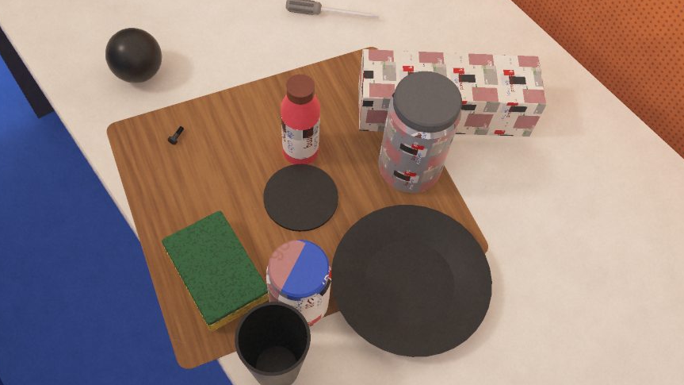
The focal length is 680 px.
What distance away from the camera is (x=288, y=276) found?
2.108ft

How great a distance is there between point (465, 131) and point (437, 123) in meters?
0.170

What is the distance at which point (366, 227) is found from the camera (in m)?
0.763

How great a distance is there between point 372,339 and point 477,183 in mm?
238

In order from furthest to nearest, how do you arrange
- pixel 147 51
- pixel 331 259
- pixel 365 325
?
pixel 147 51, pixel 331 259, pixel 365 325

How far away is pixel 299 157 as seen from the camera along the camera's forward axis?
798 millimetres

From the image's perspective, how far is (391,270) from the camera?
75.2 cm

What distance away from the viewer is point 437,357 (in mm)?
714

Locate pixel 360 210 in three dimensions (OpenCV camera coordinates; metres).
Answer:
(0.021, 0.021, 0.790)

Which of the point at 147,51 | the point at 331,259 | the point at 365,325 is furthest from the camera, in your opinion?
the point at 147,51

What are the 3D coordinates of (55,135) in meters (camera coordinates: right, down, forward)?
(-0.670, -0.134, 1.600)

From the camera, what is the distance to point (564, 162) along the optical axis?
0.837m

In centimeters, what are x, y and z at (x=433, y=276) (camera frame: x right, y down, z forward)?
(10.1, 9.3, 75.1)

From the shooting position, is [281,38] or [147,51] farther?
[281,38]

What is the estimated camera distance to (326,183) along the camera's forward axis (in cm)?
80.0

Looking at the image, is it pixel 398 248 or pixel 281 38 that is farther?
pixel 281 38

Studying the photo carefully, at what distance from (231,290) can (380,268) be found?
16.4 centimetres

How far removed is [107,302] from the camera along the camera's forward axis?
1.416 meters

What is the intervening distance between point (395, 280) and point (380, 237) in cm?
5.1

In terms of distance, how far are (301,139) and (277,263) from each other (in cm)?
17.3

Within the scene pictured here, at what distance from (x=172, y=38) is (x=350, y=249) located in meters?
0.382

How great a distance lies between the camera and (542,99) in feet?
2.603
